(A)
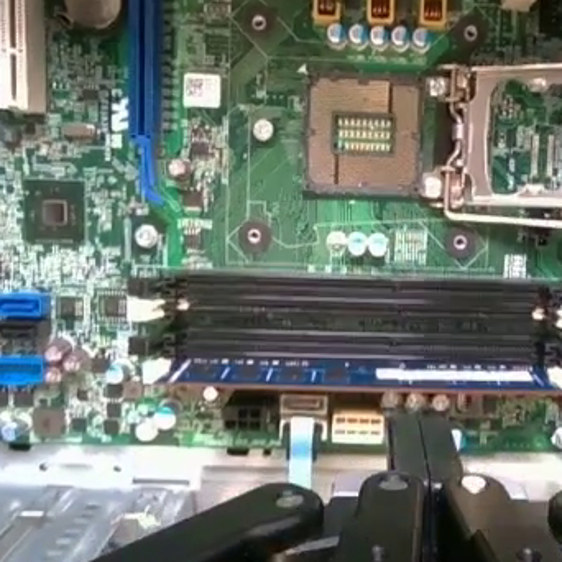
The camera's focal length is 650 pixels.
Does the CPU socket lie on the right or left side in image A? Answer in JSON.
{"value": "right"}
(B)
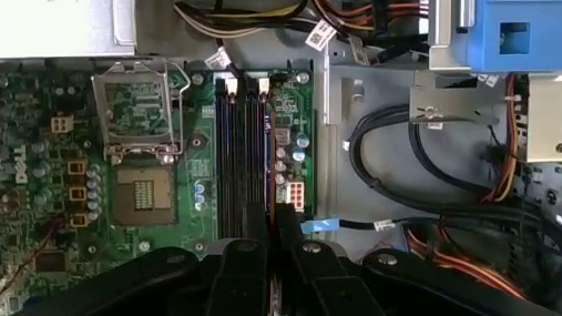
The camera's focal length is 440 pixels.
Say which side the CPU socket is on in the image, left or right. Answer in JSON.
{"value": "left"}
